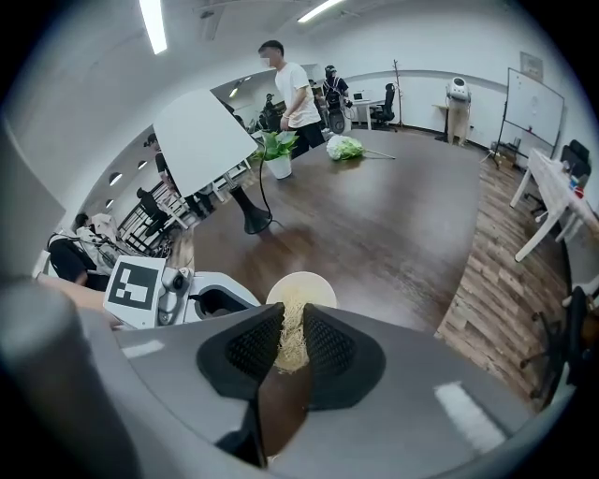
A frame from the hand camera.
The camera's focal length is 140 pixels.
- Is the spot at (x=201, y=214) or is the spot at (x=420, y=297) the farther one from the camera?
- The spot at (x=201, y=214).
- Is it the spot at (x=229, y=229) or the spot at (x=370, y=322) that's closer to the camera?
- The spot at (x=370, y=322).
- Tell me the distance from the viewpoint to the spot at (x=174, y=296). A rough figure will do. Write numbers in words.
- Thirteen centimetres.
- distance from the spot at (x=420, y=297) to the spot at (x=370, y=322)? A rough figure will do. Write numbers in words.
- Twenty centimetres.
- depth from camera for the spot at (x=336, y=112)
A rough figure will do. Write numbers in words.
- Two hundred eighty-four centimetres.
